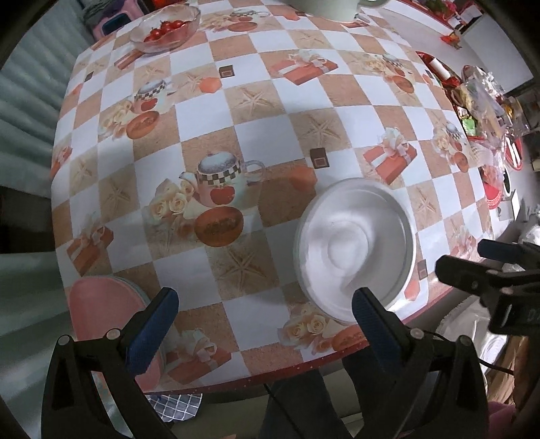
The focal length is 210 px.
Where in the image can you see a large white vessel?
[323, 6]

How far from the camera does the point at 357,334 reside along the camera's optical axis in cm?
20.7

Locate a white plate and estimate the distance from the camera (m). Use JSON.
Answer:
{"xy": [354, 246], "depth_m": 0.211}

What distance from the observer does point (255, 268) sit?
0.680ft

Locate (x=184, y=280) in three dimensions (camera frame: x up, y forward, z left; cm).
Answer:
(-5.4, 20.3, 8.6)

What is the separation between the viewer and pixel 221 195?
20.8 cm

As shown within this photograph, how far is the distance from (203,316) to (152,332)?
13.6 centimetres

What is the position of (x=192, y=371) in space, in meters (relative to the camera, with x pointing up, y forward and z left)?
(-0.170, 0.197, 0.088)

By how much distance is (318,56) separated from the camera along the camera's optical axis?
0.729ft

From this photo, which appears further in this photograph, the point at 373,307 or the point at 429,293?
the point at 429,293

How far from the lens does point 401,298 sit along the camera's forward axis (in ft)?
0.692

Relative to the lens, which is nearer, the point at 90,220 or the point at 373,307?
the point at 373,307

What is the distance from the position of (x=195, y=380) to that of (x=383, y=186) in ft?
0.988

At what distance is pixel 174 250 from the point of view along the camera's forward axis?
0.204 meters

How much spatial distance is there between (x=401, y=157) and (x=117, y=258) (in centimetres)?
37.9

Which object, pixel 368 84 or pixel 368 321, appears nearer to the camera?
pixel 368 321

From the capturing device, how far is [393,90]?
0.745ft

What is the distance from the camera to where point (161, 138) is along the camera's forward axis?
207mm

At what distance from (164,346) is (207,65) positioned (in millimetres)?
367

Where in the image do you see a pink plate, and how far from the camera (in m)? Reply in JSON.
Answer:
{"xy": [101, 310], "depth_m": 0.189}
